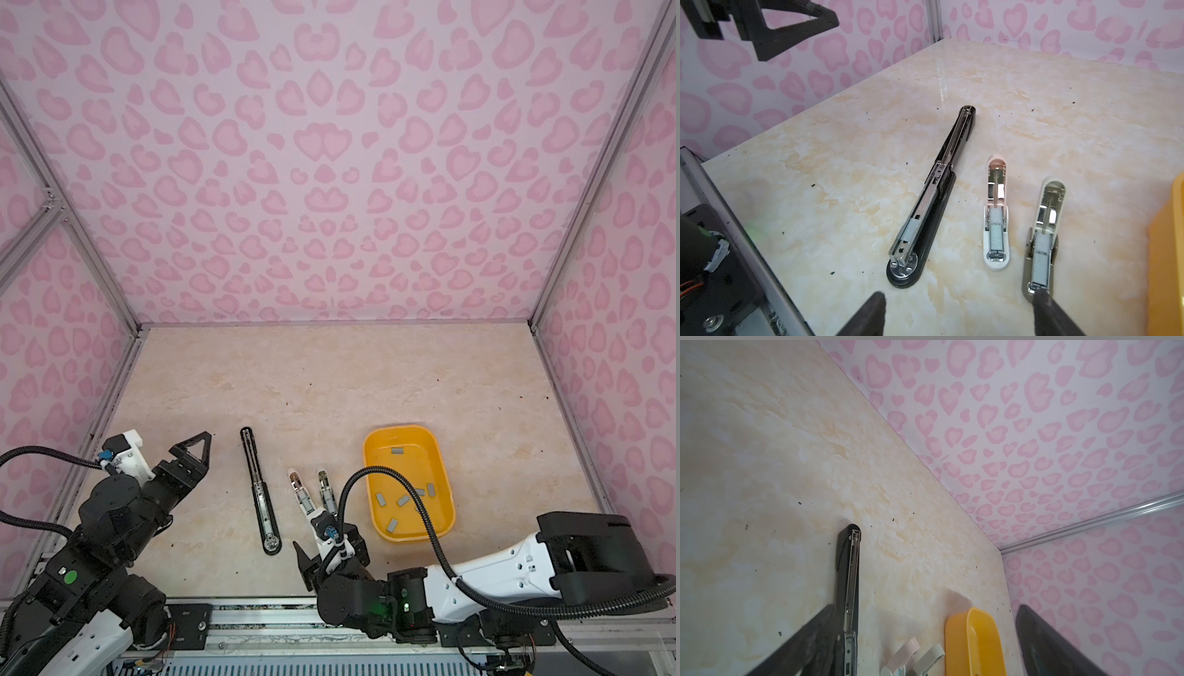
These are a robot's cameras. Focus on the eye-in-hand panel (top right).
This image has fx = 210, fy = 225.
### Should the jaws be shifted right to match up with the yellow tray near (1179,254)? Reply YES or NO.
YES

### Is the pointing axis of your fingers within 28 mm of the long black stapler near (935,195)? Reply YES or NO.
NO

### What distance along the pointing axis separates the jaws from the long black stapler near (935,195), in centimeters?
Still 15.9 cm.

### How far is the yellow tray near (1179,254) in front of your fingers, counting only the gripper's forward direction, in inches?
That'd be 1.9 in.

